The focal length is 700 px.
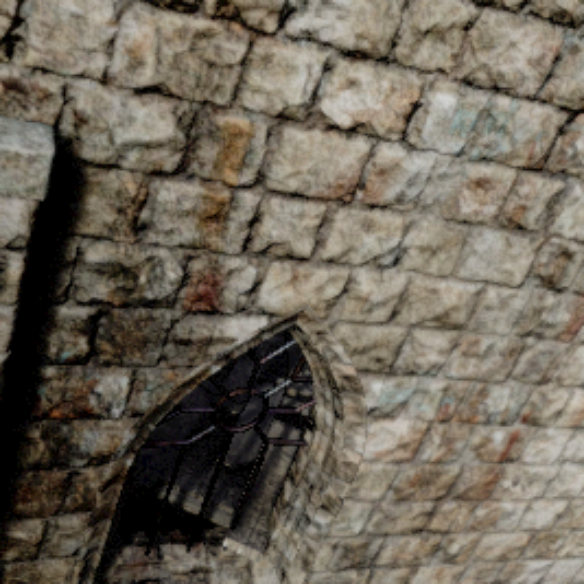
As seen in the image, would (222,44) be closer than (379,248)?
Yes

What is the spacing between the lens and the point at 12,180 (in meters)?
3.39

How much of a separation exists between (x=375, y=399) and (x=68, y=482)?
7.70ft

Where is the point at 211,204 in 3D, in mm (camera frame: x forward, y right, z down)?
(4187, -478, -545)

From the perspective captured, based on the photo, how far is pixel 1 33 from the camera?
327 centimetres

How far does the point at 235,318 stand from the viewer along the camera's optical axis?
4.79 m

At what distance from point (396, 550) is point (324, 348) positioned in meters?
2.76

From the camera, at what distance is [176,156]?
3926 mm

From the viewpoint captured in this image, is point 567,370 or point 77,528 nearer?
point 77,528

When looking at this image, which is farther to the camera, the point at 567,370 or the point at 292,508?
the point at 292,508

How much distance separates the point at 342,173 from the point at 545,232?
1800mm

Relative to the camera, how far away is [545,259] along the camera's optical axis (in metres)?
5.29

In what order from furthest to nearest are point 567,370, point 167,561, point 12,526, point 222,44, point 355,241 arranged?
1. point 167,561
2. point 567,370
3. point 12,526
4. point 355,241
5. point 222,44

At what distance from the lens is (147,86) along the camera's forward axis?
11.9 feet

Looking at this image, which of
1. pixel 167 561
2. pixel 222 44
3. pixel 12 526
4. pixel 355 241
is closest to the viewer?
pixel 222 44

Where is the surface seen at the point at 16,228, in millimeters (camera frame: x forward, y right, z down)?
(3567, -1379, -340)

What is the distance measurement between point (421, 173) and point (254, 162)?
44.5 inches

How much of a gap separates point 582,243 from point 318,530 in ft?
11.3

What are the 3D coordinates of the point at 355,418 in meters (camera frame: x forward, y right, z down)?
(5.85, 0.53, 0.99)

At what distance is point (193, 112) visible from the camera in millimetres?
3787

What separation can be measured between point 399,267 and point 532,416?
2.39 metres

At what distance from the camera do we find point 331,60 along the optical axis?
12.5ft

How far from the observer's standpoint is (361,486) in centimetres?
633
